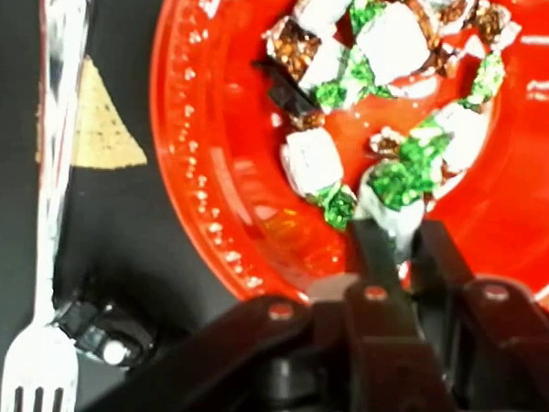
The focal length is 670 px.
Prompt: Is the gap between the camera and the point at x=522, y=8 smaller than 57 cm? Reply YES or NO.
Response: YES

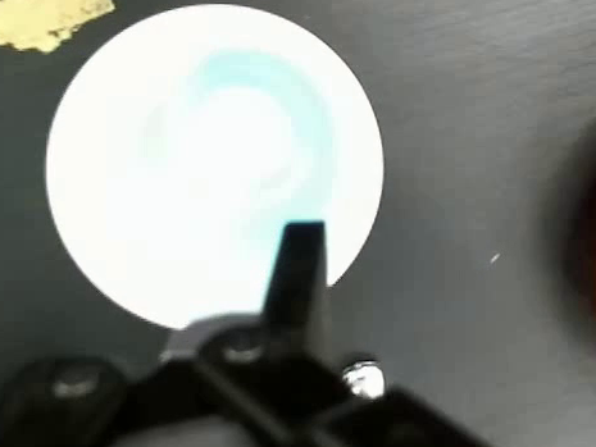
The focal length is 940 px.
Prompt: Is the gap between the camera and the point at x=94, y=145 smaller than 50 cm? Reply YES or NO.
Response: YES

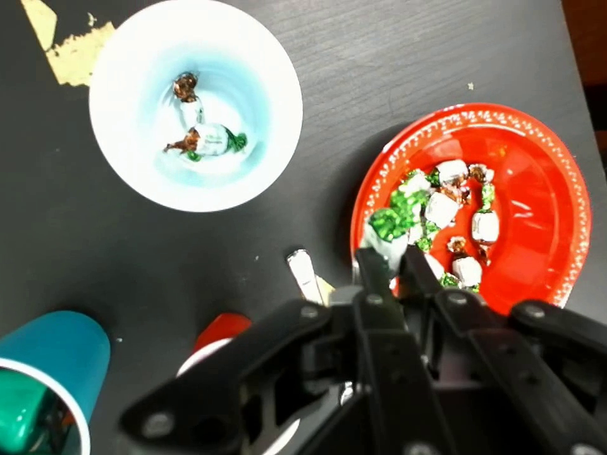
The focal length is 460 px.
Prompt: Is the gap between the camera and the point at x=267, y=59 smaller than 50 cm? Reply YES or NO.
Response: YES

